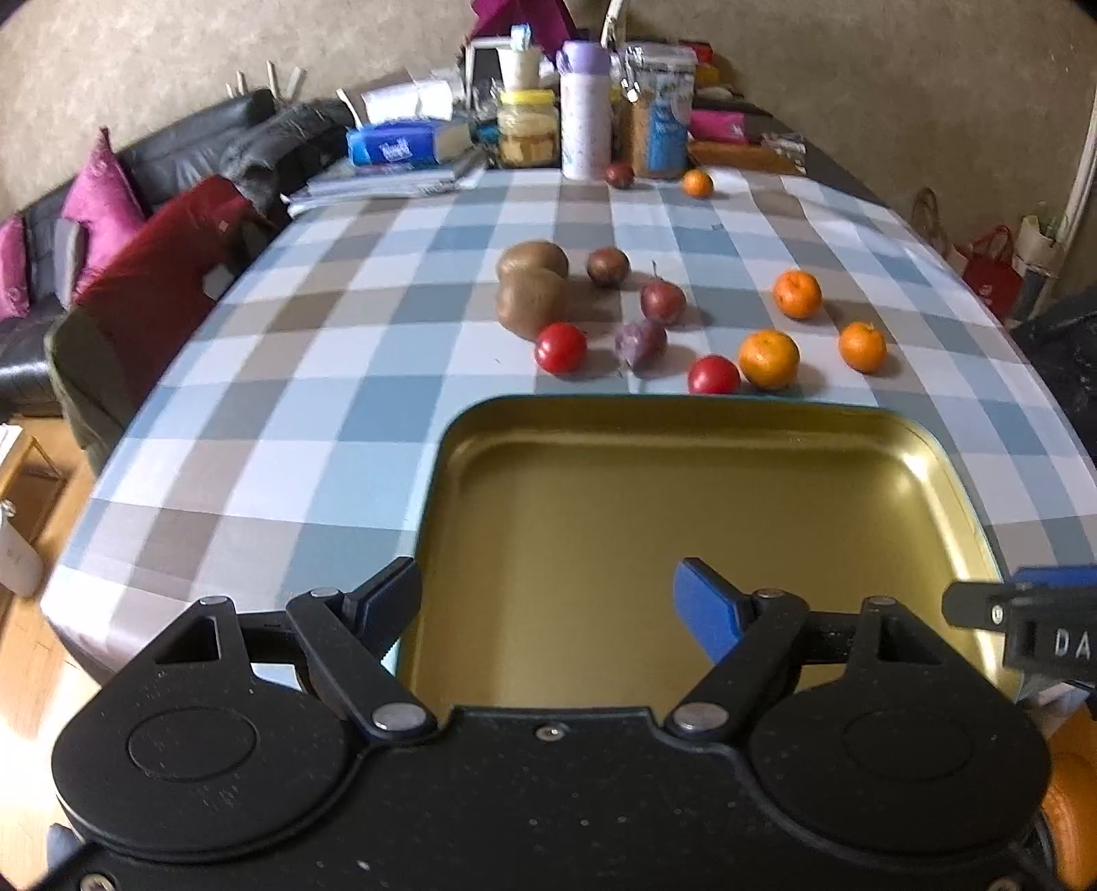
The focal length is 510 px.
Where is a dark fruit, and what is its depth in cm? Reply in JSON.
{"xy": [607, 264], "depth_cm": 40.8}
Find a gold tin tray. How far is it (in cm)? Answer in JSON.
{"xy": [565, 508], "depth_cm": 27.6}
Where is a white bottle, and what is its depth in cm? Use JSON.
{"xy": [584, 63], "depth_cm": 49.6}
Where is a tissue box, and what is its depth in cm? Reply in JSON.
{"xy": [424, 140], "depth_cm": 61.4}
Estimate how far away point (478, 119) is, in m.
0.767
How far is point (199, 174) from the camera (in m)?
1.359
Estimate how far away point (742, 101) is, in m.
1.081
